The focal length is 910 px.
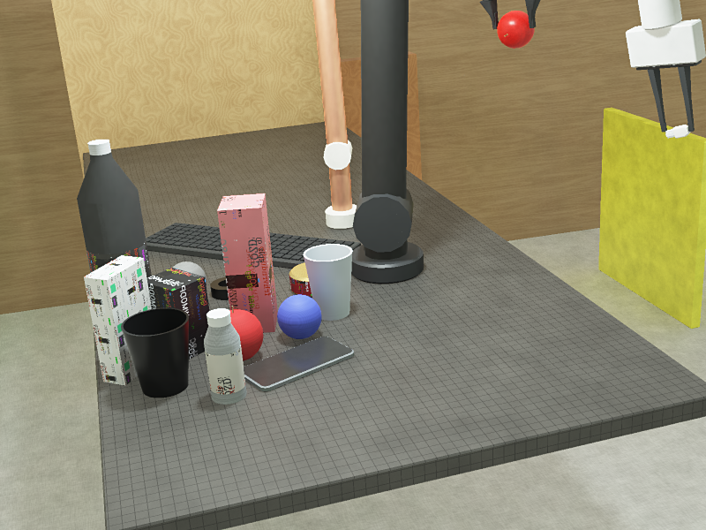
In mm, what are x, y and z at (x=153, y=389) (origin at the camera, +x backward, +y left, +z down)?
(-1227, 268, 167)

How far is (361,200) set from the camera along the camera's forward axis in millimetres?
1542

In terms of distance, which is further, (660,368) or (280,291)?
(280,291)

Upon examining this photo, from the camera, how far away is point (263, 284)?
4.509 feet

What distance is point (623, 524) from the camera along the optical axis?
2233mm

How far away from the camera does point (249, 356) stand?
4.262 ft

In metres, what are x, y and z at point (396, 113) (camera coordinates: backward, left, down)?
(-1.474, -0.071, -0.245)

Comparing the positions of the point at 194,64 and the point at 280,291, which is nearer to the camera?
the point at 280,291

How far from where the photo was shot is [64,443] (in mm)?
2760

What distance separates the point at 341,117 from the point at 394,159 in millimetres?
302

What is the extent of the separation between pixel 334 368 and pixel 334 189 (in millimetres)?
615

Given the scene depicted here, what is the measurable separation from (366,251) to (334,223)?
262 mm

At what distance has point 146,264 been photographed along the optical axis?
1369 millimetres

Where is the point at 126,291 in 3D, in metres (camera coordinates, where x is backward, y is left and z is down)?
(-1.255, 0.312, 0.036)

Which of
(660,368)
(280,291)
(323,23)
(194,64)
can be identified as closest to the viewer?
(660,368)

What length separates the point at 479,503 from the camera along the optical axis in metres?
2.35

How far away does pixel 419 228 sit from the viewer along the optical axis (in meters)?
1.81

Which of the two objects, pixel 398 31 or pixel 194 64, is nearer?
pixel 398 31

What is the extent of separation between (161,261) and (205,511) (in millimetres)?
819

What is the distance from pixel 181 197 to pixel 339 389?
1.03 m

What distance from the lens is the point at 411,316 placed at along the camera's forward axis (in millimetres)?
1422

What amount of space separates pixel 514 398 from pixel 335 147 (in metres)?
0.76

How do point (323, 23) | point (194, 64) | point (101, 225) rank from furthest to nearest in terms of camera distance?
point (194, 64)
point (323, 23)
point (101, 225)
